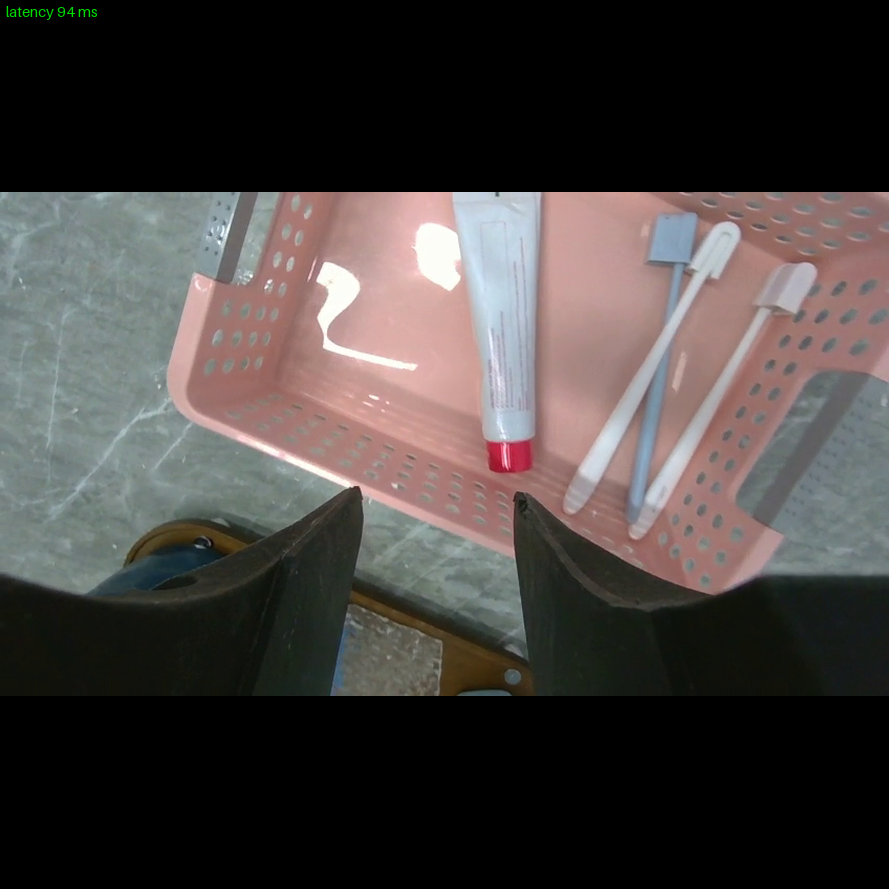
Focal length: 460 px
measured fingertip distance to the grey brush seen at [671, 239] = 20.5 cm.
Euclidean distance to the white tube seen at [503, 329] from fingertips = 13.6 cm.
